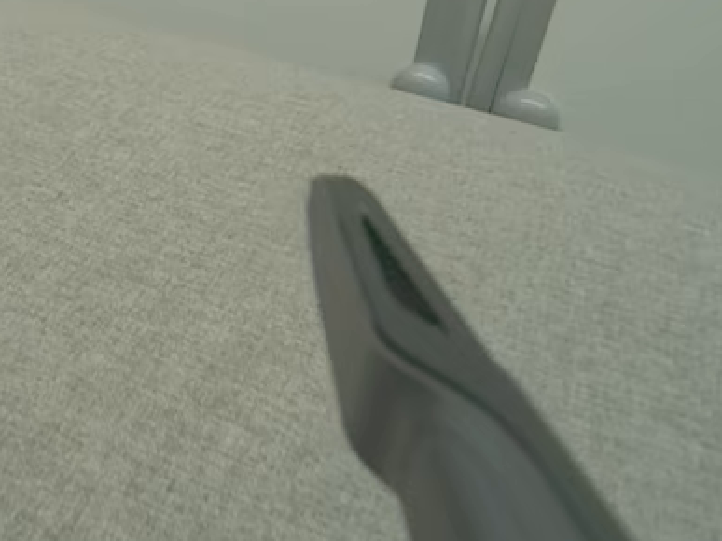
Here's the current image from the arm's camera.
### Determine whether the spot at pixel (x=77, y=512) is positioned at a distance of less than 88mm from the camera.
no

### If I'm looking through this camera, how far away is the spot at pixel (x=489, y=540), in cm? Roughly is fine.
roughly 8cm

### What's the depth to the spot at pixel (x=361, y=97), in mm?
roughly 339mm

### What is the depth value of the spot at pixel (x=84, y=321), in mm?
roughly 207mm

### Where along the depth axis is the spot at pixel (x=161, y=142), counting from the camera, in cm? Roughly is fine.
roughly 27cm

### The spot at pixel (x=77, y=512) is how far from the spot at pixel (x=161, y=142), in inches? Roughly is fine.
roughly 5in

